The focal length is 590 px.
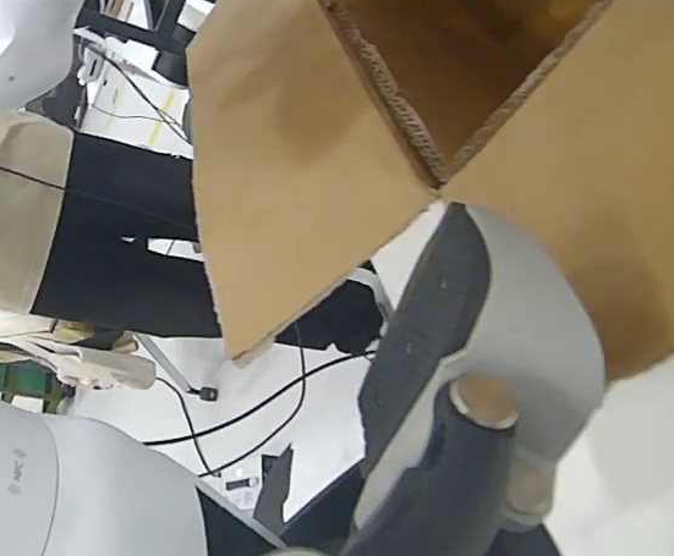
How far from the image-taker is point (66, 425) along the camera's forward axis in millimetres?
532

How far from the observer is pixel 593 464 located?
1.151ft

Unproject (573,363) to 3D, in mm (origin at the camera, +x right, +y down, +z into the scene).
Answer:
(30, 11, 91)

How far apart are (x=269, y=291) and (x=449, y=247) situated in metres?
0.176

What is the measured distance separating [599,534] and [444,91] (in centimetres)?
22.6

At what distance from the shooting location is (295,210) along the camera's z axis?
272 mm

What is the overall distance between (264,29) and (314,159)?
122mm

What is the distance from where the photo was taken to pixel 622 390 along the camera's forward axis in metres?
0.344

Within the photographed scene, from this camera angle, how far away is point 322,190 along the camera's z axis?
262 mm

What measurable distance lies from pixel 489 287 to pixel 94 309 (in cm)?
104.9

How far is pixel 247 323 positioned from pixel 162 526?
0.321 m

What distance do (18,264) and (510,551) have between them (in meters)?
0.963

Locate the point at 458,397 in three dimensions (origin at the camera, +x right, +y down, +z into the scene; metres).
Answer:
(0.014, 0.015, 0.082)

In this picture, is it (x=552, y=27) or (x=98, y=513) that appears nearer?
(x=552, y=27)

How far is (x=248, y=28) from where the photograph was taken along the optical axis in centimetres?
36.4

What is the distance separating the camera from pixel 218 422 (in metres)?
1.939

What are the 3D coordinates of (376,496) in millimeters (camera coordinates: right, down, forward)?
(4, 29, 86)

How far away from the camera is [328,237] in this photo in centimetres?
25.2

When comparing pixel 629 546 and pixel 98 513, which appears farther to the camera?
pixel 98 513

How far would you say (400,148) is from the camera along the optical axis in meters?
0.236
